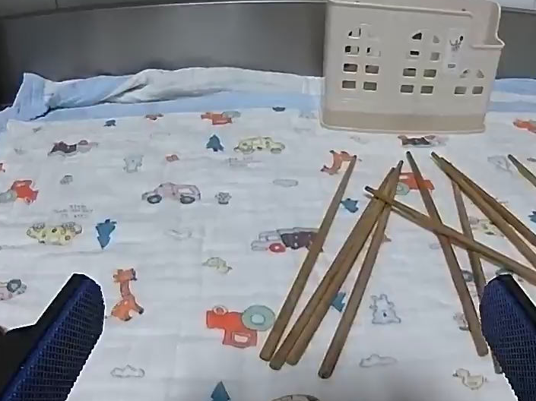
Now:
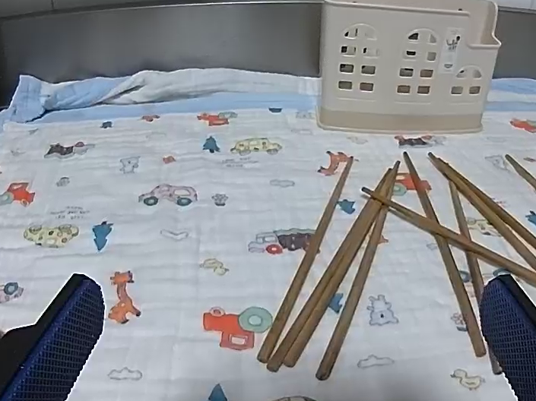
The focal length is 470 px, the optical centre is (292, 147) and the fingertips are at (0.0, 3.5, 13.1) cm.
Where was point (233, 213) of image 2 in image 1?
[236, 212]
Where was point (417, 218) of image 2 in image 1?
[419, 217]
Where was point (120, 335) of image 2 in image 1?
[123, 333]
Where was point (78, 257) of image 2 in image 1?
[81, 255]
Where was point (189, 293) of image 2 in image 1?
[192, 292]
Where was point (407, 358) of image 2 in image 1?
[410, 358]
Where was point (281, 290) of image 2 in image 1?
[283, 289]
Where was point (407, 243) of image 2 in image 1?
[409, 243]
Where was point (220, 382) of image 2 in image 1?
[223, 380]
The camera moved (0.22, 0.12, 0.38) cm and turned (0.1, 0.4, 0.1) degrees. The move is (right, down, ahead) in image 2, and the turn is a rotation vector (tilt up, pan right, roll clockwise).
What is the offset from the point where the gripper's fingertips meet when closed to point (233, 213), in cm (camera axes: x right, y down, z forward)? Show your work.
Same point in image 1: (236, 212)
Lens distortion: small
With the camera's turn undone = (236, 212) rotated by (-0.1, -0.4, -0.1) degrees = (233, 213)
Shift in x = 233 - 233 = 0 px, too small to triangulate
Estimated depth ≈ 38.7 cm
Right of the camera = (x - centre x) × depth / focal length = (233 - 292) × 38.7 / 470 = -4.9 cm
Down from the camera = (y - centre y) × depth / focal length = (213 - 147) × 38.7 / 470 = 5.4 cm
Offset = (right, down, depth) - fingertips = (-4.9, 5.4, 38.7) - (0.0, 3.5, 13.1) = (-4.9, 1.9, 25.6) cm
Between the fingers? no
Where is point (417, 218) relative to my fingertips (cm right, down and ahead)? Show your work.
Same point in image 1: (419, 217)
Lens distortion: small
With the camera's turn undone = (419, 217) rotated by (-0.1, -0.4, -0.1) degrees = (416, 217)
Shift in x = 416 - 417 = -1 px, too small to triangulate
Estimated depth ≈ 37.6 cm
Right of the camera ≈ 10.3 cm
Down from the camera ≈ 5.9 cm
Offset = (right, down, depth) - fingertips = (10.3, 5.9, 37.6) - (0.0, 3.5, 13.1) = (10.3, 2.4, 24.5) cm
Between the fingers? no
